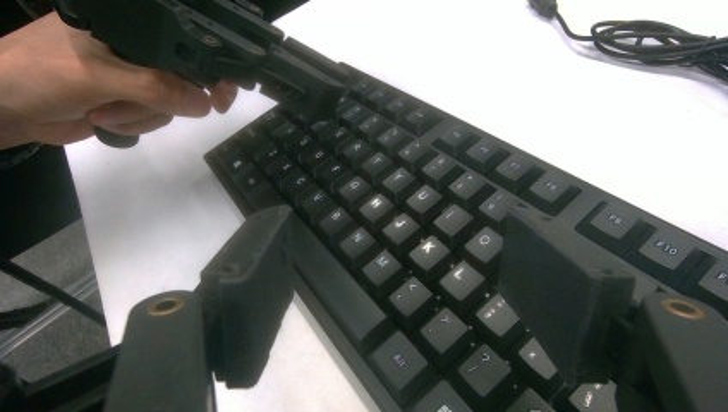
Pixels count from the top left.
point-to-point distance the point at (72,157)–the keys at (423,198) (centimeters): 34
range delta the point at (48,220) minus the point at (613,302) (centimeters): 104
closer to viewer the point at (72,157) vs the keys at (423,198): keys at (423,198)
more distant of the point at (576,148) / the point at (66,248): point at (66,248)
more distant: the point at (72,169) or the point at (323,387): point at (72,169)
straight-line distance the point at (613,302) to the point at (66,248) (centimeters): 163
